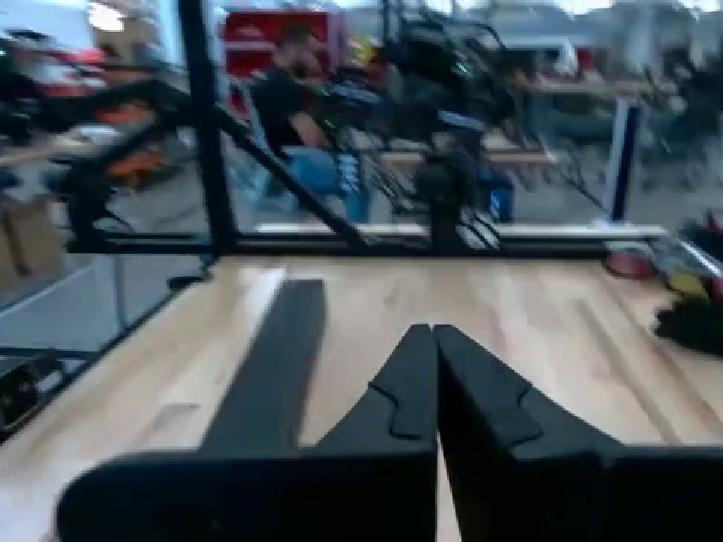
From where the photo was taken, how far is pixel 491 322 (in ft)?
1.818

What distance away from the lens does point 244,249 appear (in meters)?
0.831

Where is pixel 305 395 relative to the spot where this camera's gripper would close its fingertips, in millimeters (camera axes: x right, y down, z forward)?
(-67, 93, 333)

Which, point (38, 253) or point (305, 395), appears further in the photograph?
point (38, 253)

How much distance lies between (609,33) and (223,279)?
13.224ft

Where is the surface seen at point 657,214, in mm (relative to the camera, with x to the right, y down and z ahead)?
(2038, -389, 3203)

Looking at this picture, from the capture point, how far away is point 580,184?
4.056 m

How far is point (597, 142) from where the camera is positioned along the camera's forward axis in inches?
153.05

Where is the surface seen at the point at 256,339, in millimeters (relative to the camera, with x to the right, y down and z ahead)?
(-104, 68, 493)

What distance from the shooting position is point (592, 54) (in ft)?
12.119

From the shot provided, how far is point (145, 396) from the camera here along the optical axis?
45.6 cm

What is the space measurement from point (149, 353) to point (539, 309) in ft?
1.480

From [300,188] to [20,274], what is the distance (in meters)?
2.954

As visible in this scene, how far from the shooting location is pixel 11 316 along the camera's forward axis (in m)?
2.648

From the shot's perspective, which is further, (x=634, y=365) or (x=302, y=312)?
(x=302, y=312)

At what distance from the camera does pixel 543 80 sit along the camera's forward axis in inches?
150.60

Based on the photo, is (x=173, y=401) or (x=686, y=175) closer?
(x=173, y=401)

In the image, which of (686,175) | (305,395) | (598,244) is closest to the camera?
(305,395)

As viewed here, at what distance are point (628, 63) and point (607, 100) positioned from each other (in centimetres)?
29.8

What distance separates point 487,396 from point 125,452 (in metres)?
0.390

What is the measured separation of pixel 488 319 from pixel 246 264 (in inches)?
16.45

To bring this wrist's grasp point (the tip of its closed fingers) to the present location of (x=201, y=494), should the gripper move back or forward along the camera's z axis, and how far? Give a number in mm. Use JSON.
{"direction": "back", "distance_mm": 73}

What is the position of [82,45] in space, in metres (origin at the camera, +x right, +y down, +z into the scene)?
(-2.007, -1.624, 3.592)

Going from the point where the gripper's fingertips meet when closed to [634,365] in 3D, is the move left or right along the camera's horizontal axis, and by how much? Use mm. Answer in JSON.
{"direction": "right", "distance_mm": 249}

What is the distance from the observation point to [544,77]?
3820 mm

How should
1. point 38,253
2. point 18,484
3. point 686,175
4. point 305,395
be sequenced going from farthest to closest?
1. point 686,175
2. point 38,253
3. point 305,395
4. point 18,484

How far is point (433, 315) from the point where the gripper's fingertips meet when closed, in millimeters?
479
